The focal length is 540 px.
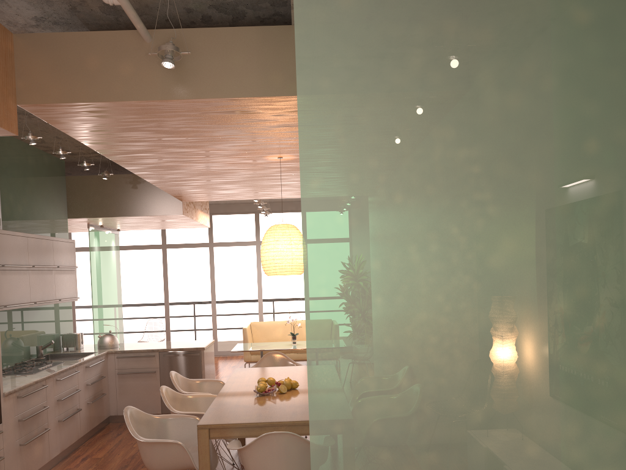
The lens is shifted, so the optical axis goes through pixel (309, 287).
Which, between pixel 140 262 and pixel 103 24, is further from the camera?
pixel 140 262

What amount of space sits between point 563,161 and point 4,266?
15.6 ft

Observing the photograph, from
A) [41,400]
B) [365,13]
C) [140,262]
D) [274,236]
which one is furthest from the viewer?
[140,262]

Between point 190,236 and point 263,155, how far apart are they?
292 inches

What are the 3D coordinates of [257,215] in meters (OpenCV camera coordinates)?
(-1.12, -1.56, 11.73)

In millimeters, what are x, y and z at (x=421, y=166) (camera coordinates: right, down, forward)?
(430, -461, 2062)

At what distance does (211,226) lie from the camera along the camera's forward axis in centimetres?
1172

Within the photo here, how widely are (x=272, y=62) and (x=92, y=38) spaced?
1.03 meters

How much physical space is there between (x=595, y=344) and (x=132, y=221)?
7.01 m

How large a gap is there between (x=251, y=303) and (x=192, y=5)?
883 centimetres

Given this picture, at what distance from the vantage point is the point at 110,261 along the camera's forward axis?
9018 mm

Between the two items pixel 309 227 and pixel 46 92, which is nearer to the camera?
pixel 309 227

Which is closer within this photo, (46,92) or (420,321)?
(420,321)

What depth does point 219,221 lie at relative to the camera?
1173cm

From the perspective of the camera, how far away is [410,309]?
2077mm

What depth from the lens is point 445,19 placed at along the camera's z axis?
2048mm

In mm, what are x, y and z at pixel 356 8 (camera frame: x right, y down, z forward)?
(179, -1053, 2042)

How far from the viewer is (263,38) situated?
3078 mm

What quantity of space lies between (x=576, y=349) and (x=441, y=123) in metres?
1.01

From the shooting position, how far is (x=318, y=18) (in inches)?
80.3

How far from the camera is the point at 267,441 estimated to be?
320 centimetres

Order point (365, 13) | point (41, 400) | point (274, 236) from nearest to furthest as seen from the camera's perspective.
point (365, 13)
point (274, 236)
point (41, 400)

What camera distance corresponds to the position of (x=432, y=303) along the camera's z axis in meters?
2.08
